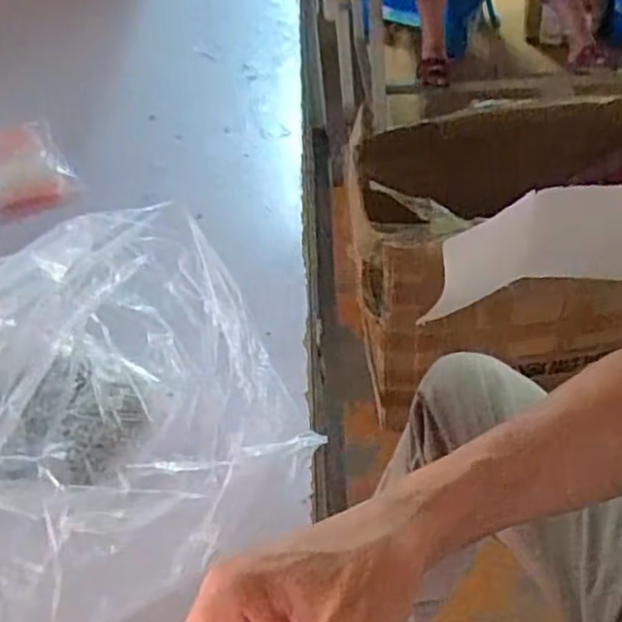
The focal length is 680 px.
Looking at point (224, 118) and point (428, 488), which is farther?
point (224, 118)

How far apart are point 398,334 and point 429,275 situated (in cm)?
13.9

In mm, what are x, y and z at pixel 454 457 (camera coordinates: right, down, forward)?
(69, 70, 311)

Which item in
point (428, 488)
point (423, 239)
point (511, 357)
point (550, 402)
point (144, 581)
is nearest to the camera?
point (428, 488)

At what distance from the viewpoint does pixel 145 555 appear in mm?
388

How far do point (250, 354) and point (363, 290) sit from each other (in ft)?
2.119

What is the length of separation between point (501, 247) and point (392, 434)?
55.4 centimetres

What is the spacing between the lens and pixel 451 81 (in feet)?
7.012

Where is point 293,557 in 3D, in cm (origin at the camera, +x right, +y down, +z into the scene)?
(-0.6, 10.0, 27.1)

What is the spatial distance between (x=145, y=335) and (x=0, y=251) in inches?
7.84

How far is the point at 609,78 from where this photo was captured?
2.139 metres

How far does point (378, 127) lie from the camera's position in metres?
2.155

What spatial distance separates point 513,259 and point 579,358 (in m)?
0.398

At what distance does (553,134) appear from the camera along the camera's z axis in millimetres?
1269

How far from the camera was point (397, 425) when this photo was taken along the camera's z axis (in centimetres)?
133.9

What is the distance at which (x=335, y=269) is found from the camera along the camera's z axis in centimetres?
141.7

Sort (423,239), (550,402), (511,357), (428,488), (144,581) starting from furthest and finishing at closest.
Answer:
(511,357) → (423,239) → (144,581) → (550,402) → (428,488)

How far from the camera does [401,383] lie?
1.215 m

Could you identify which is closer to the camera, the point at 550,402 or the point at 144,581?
the point at 550,402

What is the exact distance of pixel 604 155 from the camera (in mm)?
1346

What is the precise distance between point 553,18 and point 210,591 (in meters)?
2.702

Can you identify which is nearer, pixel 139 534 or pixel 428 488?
pixel 428 488

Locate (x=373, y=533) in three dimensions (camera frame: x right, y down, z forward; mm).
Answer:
(27, 94, 278)
